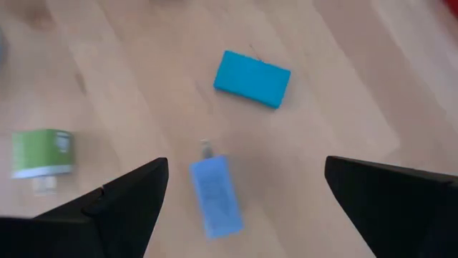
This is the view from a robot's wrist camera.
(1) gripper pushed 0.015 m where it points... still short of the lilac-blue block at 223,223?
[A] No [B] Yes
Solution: B
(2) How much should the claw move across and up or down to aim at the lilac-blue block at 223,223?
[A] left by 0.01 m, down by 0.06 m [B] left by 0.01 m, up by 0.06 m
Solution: A
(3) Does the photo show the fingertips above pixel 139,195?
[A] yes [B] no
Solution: A
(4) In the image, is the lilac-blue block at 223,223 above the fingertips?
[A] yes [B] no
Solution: B
